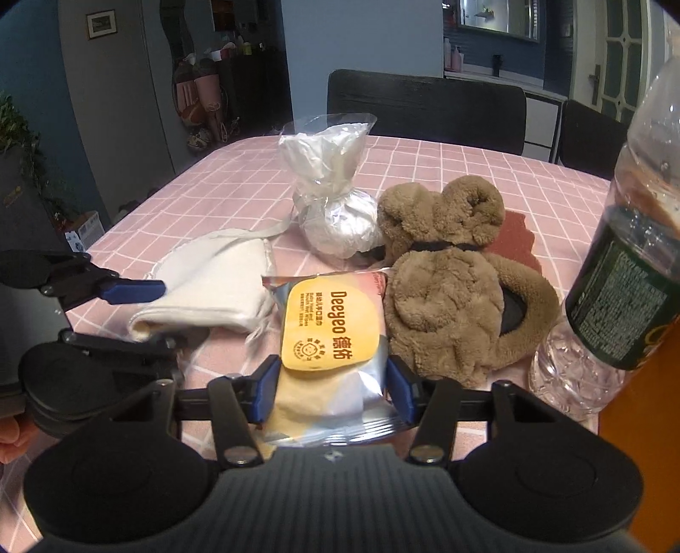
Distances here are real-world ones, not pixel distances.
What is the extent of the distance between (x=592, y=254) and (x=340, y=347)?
0.125 metres

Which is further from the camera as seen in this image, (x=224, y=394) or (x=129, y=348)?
(x=129, y=348)

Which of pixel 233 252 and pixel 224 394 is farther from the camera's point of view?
pixel 233 252

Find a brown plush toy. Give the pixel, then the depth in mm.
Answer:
(446, 280), 162 mm

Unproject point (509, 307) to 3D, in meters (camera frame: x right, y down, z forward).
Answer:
(0.102, 0.012, 0.168)

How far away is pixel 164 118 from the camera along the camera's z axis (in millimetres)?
2063

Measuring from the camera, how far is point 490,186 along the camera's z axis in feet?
0.565

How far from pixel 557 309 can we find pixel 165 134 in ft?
9.179

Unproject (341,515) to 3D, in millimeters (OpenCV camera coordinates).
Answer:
(1, 35, 40)

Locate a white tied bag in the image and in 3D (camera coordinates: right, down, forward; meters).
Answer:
(335,187), at (0.000, -0.074, 0.230)

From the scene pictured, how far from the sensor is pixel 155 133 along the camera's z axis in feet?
6.642

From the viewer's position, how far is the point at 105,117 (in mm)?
1520

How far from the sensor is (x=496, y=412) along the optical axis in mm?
71

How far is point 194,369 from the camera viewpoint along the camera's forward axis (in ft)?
0.653

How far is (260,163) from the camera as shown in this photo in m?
0.485

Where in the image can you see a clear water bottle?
(629,272)

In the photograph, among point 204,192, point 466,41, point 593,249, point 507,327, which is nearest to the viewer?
point 593,249

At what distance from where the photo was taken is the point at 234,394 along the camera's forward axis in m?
0.093

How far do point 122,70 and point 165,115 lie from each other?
60.2cm

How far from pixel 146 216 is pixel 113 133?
205.2 cm
